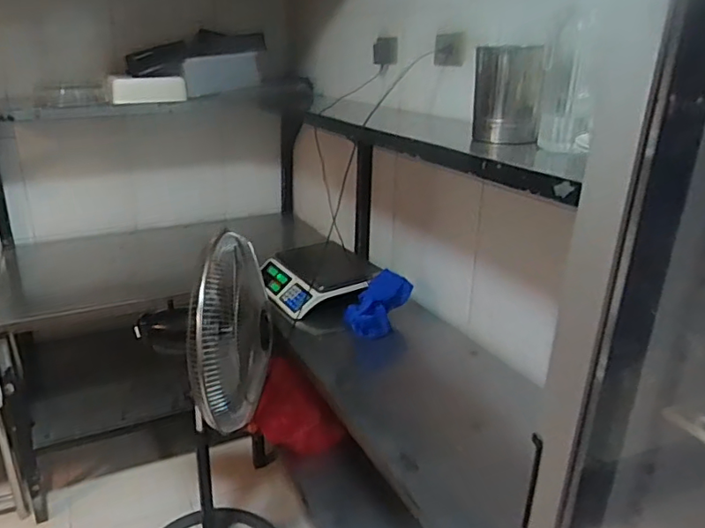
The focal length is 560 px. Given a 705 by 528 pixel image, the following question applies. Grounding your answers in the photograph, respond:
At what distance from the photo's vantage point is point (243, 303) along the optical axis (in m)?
1.358

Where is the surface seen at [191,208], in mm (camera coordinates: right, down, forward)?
(-707, -244, 2390)

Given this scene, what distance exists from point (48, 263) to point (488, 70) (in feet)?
6.200

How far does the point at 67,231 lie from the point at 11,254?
229 millimetres

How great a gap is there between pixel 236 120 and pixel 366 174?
64.7cm

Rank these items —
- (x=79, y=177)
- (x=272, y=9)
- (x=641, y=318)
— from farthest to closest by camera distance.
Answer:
(x=272, y=9) → (x=79, y=177) → (x=641, y=318)

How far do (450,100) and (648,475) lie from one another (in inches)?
45.29

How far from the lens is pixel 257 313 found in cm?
138.1

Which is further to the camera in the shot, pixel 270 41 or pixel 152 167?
pixel 270 41

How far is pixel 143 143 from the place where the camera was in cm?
214.4

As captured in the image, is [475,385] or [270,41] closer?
[475,385]

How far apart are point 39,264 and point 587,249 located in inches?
88.43

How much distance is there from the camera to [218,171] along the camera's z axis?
235.2 cm

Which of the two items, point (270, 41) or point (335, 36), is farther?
point (270, 41)

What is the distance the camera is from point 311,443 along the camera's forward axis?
176.3cm

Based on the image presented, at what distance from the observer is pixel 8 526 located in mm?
1753

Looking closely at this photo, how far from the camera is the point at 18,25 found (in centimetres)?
187.3

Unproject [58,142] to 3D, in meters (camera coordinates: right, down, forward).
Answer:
(-1.114, -0.462, 2.016)

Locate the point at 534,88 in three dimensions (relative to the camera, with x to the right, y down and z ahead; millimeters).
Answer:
(343, -337, 1114)

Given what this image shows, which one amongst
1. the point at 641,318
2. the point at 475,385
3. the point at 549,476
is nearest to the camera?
the point at 641,318

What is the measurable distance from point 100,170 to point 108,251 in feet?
1.172

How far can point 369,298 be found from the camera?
5.199 feet

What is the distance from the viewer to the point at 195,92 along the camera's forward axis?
1.969 metres
